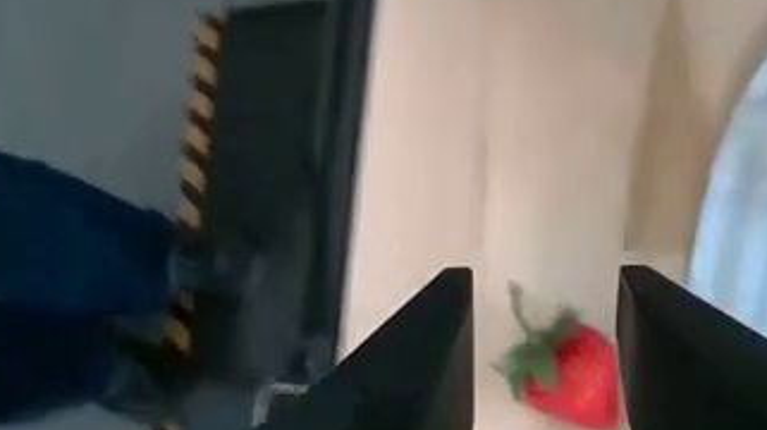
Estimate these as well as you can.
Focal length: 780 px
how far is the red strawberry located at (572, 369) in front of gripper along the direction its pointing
About 10.7 cm along the axis.
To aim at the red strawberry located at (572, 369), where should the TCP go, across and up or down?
Go 1.7 cm right and 8.7 cm down.
